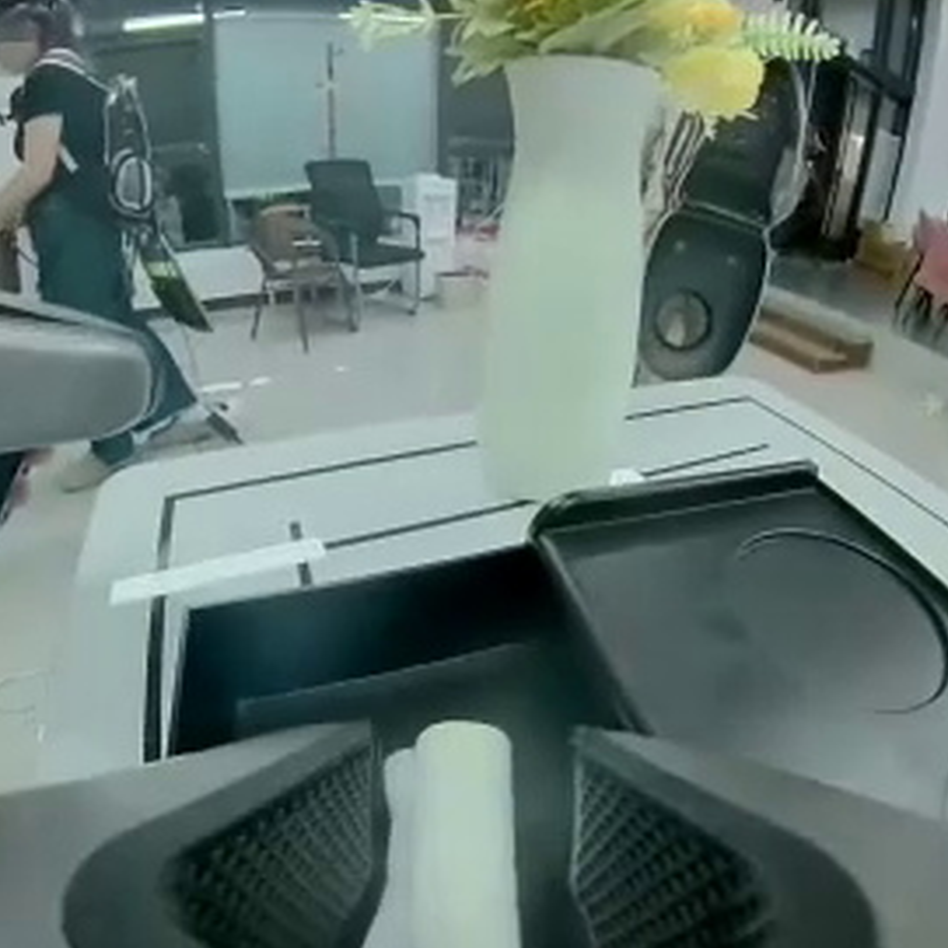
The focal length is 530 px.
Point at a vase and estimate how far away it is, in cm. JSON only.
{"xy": [571, 229], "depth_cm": 24.0}
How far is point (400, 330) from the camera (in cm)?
306.0
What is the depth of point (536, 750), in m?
0.184
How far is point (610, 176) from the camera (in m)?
0.228
